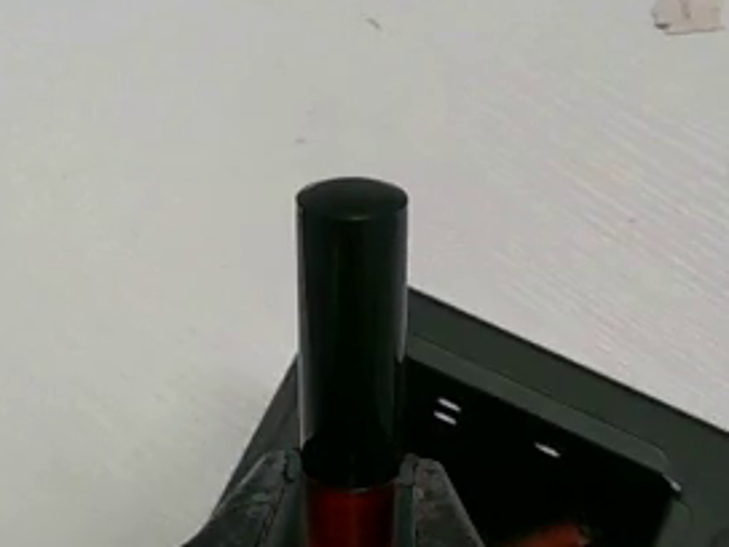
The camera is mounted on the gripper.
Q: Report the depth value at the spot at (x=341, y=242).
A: 12.3 centimetres
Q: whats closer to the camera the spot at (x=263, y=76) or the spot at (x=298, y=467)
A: the spot at (x=298, y=467)
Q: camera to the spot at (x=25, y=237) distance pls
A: 37.7 centimetres
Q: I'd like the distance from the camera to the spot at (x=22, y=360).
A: 36.0 centimetres
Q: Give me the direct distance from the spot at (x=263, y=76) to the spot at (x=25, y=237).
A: 10.6 centimetres
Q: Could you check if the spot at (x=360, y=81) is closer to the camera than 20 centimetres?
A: no
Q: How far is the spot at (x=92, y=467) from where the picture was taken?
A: 34.6 centimetres
